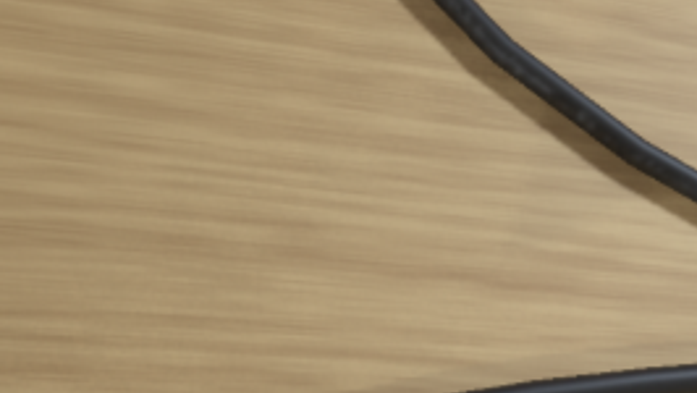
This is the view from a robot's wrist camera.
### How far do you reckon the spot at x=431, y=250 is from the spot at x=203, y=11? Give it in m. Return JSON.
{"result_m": 0.066}

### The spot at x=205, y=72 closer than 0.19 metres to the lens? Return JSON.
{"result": false}

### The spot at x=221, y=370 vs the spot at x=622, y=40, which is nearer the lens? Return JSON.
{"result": "spot at x=221, y=370"}

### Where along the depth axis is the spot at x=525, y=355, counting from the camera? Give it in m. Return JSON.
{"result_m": 0.251}

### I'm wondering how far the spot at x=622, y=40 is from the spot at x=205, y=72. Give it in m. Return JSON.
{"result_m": 0.096}

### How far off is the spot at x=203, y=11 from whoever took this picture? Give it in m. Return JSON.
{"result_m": 0.264}

